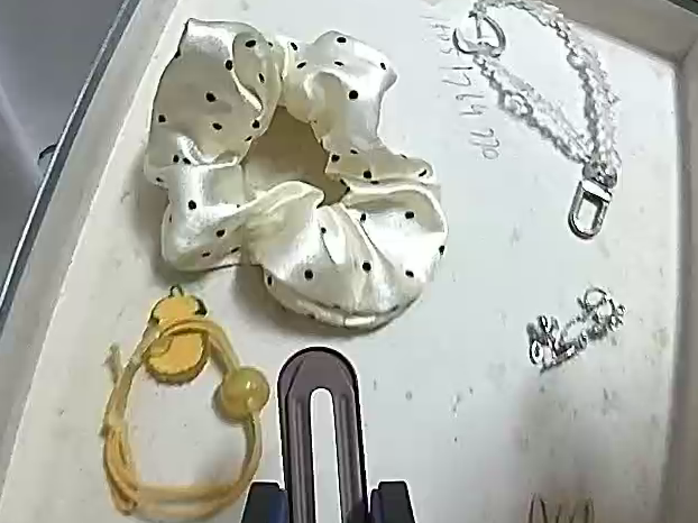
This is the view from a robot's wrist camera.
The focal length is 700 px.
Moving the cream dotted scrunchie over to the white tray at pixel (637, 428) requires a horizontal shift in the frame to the right.
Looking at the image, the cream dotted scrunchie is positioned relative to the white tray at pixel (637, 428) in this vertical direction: up.
